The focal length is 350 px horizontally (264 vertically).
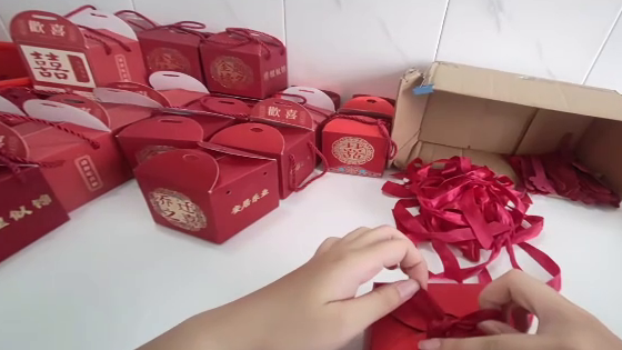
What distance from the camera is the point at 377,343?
0.700ft

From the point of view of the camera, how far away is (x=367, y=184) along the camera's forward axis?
512 millimetres

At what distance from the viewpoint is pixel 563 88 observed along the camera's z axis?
416 mm

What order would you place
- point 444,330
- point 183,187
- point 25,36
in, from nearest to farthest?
point 444,330 → point 183,187 → point 25,36

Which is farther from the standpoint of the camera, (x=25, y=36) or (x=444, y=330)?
(x=25, y=36)

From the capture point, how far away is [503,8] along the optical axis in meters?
0.443

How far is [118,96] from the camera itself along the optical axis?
0.553m

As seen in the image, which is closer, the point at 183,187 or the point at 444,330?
the point at 444,330

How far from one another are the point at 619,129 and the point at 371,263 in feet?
1.654

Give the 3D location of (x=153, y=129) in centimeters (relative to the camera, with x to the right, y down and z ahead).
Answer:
(-17.3, -7.3, 47.9)

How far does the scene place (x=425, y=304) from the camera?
21.7 cm

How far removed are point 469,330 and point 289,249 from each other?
22.7cm

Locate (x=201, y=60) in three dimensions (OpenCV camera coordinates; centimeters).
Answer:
(-15.5, -23.2, 58.5)

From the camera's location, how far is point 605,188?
0.437 metres

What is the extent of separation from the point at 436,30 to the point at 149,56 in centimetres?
44.1

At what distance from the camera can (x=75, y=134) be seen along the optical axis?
1.478 feet

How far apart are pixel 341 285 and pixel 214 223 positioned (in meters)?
0.219

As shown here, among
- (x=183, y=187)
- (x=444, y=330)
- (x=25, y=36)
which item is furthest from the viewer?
(x=25, y=36)

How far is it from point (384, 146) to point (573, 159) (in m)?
0.345

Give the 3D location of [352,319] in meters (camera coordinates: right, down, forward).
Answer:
(0.023, 0.098, 0.190)

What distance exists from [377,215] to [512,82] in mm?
305

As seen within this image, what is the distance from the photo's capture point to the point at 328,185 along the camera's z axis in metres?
0.512

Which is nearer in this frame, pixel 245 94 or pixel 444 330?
pixel 444 330
